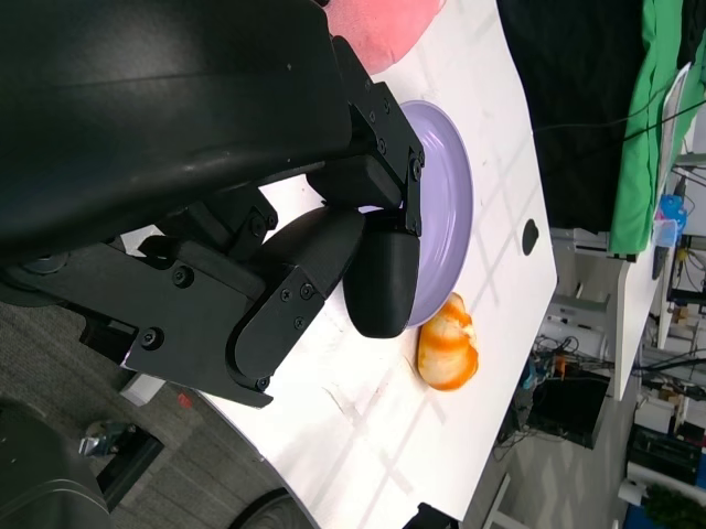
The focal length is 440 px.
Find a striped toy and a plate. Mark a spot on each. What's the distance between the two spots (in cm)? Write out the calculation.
Striped toy: at (447, 347), depth ~ 46.3 cm
Plate: at (447, 211), depth ~ 47.6 cm
Gap across the image ~ 14.6 cm
Depth gap = 47.6 - 46.3 = 1.3 cm
Total distance = sqrt(gap across the image**2 + depth gap**2) = sqrt(14.6**2 + 1.3**2) = 14.7 cm
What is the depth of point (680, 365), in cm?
228.8
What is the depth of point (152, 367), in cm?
8.1
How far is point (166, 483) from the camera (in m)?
1.068
